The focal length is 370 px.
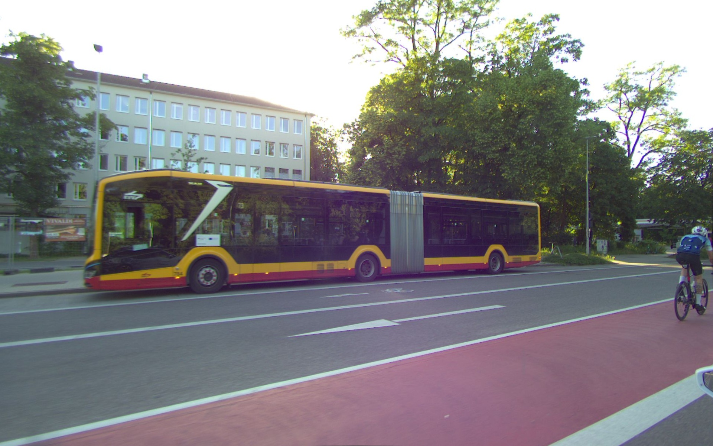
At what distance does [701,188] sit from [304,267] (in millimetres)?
38760

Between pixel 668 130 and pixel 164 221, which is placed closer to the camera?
pixel 164 221

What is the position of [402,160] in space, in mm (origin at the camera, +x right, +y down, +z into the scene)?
(2988, -4329, 25352)

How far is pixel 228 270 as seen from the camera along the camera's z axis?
33.6 feet

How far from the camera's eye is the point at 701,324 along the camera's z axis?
5965 mm

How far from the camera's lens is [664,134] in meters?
43.2

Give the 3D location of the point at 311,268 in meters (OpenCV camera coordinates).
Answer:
(-1.52, 1.31, 11.56)

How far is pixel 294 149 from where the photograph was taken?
48.7m

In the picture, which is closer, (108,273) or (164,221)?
(108,273)

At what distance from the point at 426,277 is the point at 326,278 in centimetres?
352

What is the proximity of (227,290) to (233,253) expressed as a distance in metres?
0.98

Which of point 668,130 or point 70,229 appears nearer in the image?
point 70,229

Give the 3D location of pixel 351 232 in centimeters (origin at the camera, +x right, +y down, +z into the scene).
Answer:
(-28, 23, 1302)

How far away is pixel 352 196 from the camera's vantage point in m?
12.6

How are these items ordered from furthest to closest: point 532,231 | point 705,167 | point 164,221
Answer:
point 705,167 > point 532,231 > point 164,221

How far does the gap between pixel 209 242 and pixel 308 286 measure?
2.98 meters

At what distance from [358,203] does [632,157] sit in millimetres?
44679

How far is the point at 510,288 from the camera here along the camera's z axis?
33.7ft

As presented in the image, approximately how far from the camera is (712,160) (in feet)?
99.5

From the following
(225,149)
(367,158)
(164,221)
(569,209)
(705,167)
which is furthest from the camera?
(225,149)

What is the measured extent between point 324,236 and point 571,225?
4492 cm

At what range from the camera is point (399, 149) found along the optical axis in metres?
22.9

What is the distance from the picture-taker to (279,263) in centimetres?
1101
